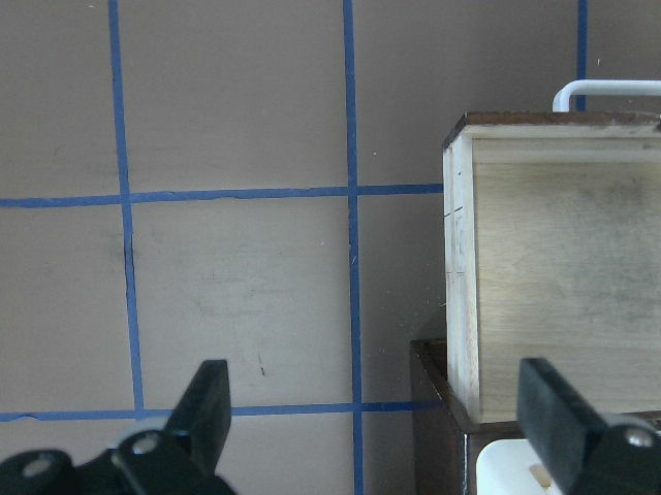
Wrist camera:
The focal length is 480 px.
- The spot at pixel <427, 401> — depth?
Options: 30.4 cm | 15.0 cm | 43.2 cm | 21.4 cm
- 43.2 cm
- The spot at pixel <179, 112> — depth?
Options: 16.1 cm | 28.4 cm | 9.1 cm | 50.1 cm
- 50.1 cm
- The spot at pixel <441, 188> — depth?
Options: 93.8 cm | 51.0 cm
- 51.0 cm
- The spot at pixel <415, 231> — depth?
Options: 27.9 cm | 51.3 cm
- 51.3 cm
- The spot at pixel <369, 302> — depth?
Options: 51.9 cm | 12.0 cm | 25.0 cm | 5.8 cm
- 51.9 cm
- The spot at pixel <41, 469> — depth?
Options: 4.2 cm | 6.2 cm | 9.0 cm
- 9.0 cm
